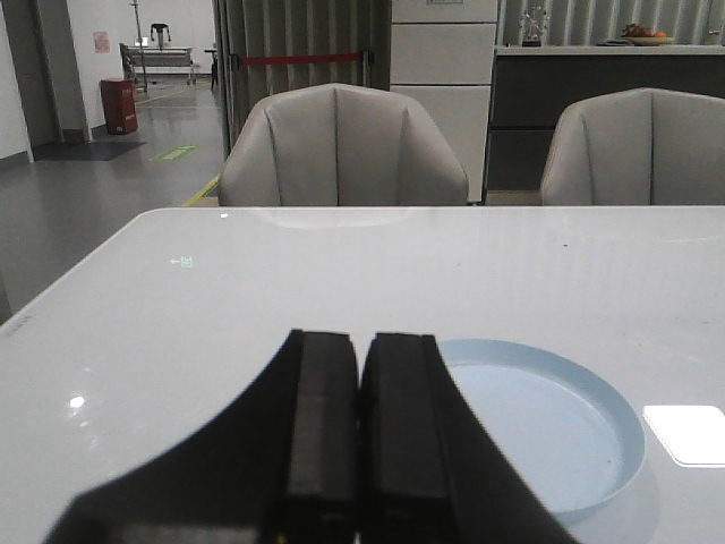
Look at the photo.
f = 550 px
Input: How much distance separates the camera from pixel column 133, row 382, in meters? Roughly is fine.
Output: 0.45m
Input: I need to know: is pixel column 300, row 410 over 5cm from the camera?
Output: yes
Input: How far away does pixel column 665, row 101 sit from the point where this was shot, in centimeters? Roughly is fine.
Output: 109cm
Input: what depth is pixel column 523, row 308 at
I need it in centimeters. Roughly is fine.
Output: 57cm
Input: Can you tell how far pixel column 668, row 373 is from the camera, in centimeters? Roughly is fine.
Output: 46cm
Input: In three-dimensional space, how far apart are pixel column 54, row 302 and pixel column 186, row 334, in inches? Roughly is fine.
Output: 7in
